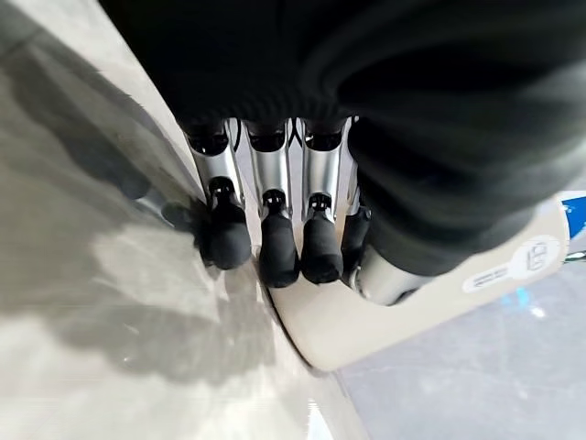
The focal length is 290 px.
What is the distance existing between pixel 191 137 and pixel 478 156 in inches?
3.64

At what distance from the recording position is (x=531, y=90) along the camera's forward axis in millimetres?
43

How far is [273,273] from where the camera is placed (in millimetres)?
118

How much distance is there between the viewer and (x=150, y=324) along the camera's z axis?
7.9 cm

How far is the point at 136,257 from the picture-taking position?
8.5 cm

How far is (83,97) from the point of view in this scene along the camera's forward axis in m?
0.09

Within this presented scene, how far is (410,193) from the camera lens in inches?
2.51

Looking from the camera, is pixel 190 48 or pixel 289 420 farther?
pixel 289 420

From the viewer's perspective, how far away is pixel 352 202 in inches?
5.25

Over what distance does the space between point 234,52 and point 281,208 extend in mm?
79

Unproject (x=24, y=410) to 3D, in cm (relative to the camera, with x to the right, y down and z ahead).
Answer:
(-4.3, 2.7, 4.4)

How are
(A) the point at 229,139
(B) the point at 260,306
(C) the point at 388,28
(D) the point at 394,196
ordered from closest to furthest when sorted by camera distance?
1. (C) the point at 388,28
2. (D) the point at 394,196
3. (A) the point at 229,139
4. (B) the point at 260,306

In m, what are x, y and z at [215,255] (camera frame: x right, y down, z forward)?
(-0.033, 0.007, 0.113)

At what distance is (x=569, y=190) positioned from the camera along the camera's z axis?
0.662ft

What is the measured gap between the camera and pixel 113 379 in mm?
61

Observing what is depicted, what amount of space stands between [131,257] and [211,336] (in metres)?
0.04

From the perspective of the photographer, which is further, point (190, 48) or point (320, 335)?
point (320, 335)

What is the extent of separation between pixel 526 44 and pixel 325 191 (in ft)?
0.32

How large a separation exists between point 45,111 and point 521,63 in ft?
0.34

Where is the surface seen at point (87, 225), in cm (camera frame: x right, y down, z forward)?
(-5.3, -0.3, 7.2)

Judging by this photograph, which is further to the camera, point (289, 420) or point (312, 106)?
point (289, 420)

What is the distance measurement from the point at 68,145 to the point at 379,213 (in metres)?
0.09

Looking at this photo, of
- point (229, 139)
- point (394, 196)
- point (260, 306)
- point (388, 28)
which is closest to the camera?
point (388, 28)
